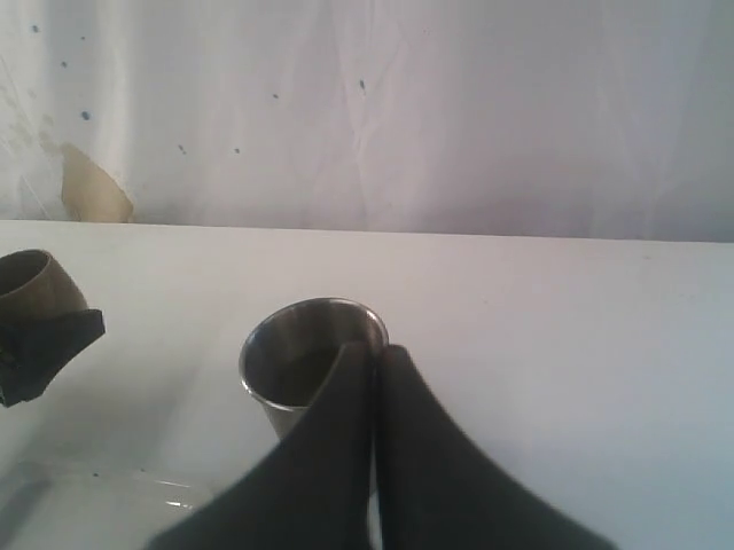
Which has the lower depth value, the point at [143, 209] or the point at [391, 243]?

point at [391, 243]

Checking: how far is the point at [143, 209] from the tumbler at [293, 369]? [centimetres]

53.8

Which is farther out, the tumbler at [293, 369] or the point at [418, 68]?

point at [418, 68]

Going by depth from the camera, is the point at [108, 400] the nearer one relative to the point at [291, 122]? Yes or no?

Yes

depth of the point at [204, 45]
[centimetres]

66.3

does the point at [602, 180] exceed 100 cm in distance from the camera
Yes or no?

No

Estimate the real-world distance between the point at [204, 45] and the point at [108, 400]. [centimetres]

40.5

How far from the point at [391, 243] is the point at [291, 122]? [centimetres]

19.2

